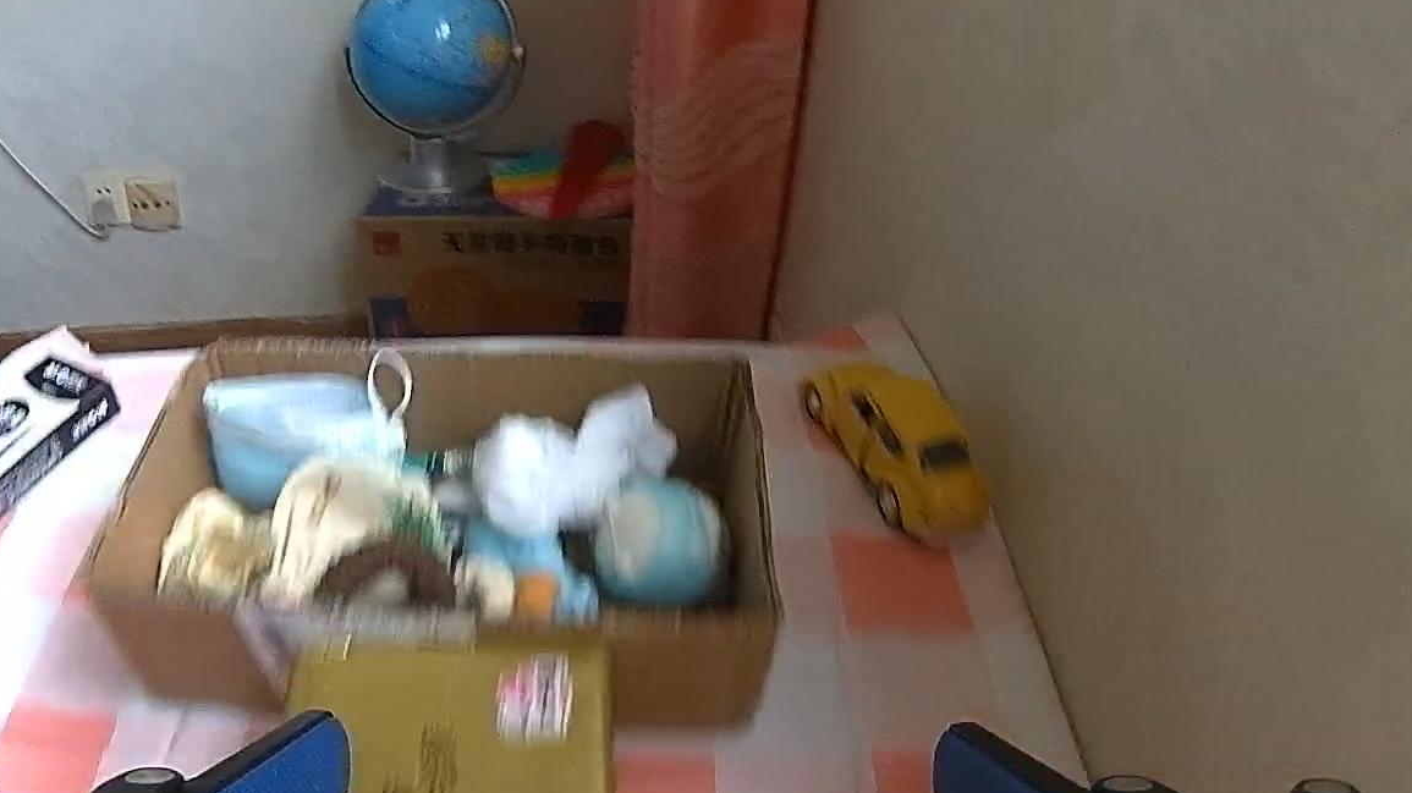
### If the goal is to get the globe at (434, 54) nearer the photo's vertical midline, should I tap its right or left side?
Left

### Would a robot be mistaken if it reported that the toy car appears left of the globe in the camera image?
Yes

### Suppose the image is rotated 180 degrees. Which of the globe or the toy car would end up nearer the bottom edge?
The globe

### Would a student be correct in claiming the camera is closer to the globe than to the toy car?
No

